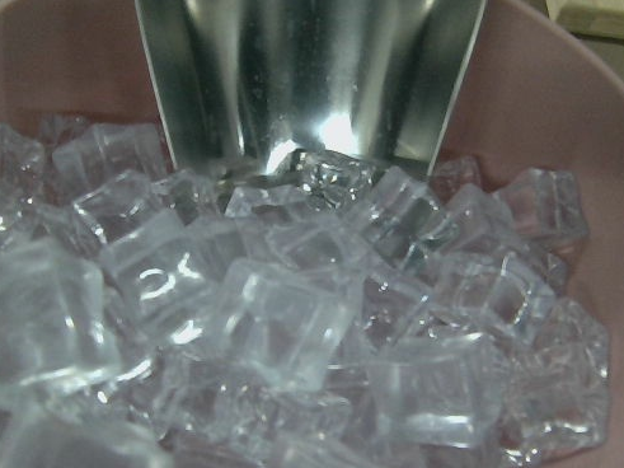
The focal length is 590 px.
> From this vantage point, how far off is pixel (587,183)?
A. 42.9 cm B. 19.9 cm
B
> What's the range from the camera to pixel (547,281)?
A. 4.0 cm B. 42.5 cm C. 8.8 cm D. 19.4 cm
D
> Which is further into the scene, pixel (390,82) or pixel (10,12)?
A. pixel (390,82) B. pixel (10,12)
A
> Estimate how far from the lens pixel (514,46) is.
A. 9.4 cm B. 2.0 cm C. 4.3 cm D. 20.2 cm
D
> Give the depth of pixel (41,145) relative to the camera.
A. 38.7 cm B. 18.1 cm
B
